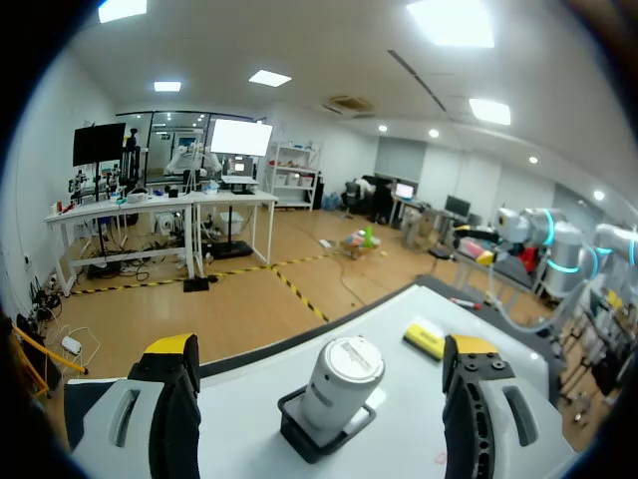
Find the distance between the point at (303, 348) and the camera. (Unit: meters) 0.358
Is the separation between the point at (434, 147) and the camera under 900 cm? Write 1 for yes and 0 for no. 1
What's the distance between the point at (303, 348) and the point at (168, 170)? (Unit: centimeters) 287.4
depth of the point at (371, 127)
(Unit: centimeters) 468.8
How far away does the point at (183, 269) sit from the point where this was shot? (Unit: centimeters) 176.3
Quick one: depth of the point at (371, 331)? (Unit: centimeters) 43.2
